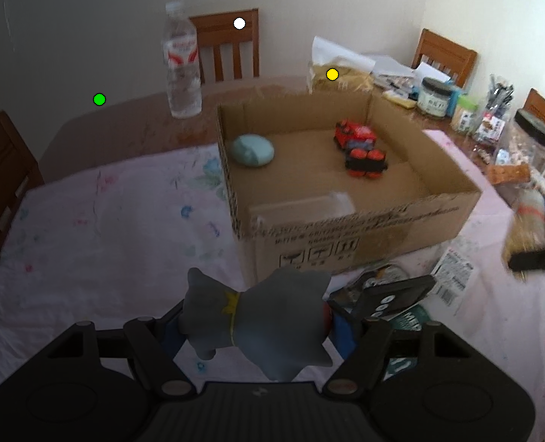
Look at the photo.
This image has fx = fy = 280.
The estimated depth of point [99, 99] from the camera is 1048 millimetres.
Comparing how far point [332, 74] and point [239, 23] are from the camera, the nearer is point [332, 74].
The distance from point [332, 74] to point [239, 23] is 748 millimetres.
